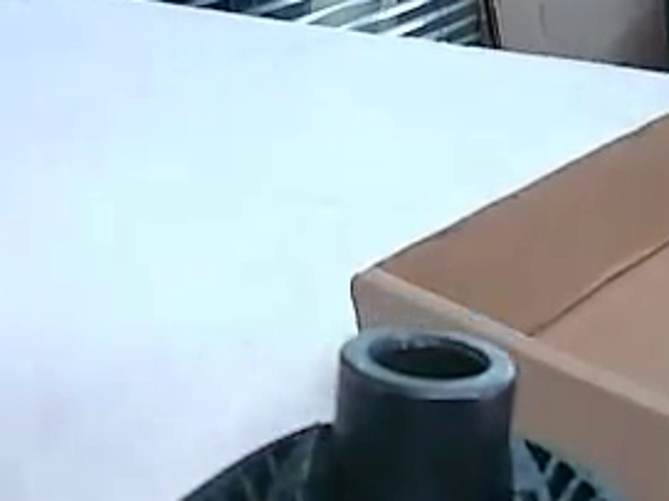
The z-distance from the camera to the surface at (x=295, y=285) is 29.9 centimetres.
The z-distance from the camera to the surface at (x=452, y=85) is 42.5 centimetres.
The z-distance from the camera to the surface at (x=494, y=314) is 25.8 centimetres.
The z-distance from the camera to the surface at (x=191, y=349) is 27.6 centimetres.
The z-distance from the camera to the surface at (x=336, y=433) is 12.7 centimetres.
